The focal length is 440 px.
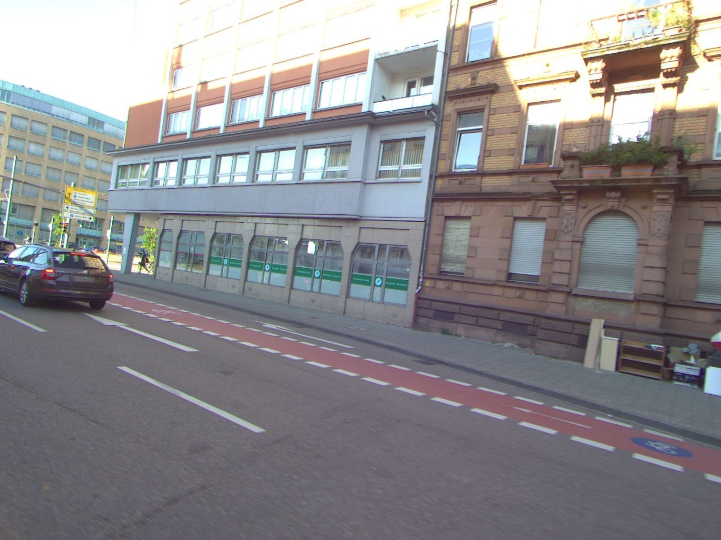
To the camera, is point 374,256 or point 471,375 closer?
point 471,375

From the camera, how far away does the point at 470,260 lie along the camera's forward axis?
15.5 meters

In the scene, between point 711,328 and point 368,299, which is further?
point 368,299

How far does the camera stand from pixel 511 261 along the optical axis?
582 inches

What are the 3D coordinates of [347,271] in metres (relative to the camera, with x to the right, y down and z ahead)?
(-0.54, 0.07, 18.86)

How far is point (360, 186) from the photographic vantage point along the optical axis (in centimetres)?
1840

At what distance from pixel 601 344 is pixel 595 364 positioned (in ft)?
1.77

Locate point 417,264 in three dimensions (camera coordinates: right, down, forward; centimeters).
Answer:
(215, -20, 1676)

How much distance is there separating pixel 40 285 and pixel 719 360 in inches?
615

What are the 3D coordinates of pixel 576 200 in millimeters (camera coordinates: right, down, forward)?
(6171, -1899, 12432)

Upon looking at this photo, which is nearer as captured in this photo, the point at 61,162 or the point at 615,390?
the point at 615,390

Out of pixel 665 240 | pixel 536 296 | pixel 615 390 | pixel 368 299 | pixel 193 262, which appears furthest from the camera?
pixel 193 262

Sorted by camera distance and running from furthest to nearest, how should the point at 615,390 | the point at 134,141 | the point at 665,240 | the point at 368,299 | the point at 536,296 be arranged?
the point at 134,141 > the point at 368,299 > the point at 536,296 > the point at 665,240 > the point at 615,390

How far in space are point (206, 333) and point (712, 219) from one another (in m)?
13.3

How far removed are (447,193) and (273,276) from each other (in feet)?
32.1

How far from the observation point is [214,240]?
25197 millimetres

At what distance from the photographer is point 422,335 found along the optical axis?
49.9 ft

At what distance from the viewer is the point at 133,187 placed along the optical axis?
31108mm

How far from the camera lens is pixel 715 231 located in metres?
11.4

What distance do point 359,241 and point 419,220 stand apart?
3.02 meters

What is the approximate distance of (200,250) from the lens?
25872 mm

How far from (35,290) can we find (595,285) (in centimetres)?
1420

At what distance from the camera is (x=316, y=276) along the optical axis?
20.0 meters
